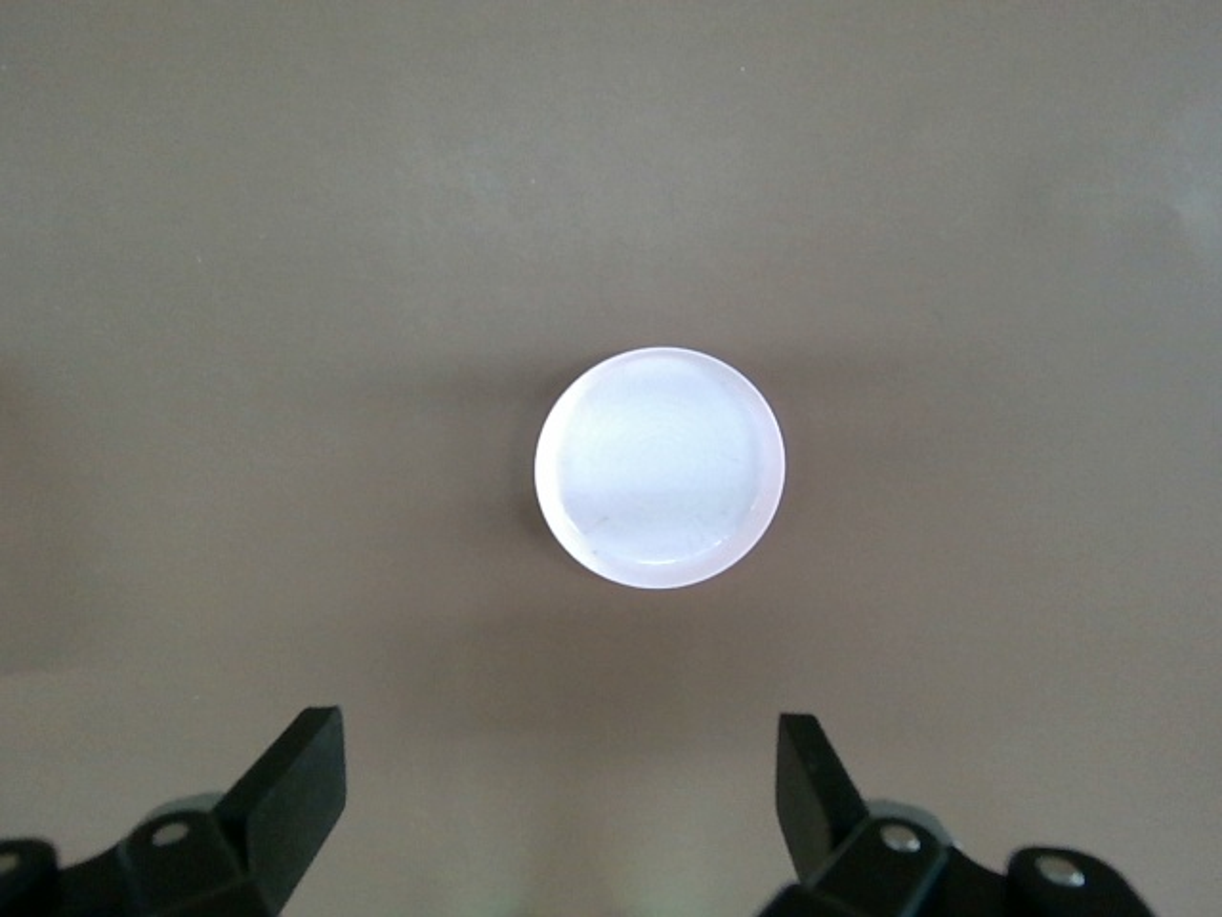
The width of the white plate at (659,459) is 187mm.
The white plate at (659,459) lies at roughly 560mm from the camera.
